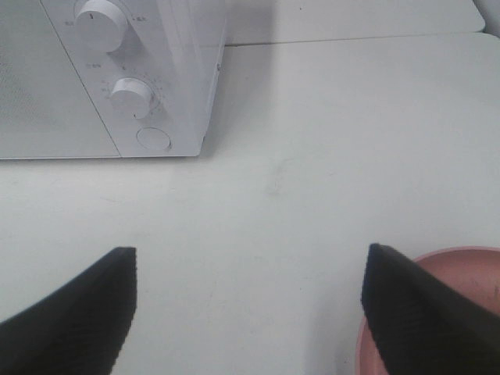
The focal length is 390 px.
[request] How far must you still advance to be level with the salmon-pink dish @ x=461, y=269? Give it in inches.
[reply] about 6.8 inches
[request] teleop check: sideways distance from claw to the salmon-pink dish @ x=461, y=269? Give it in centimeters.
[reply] right by 17.9 centimeters
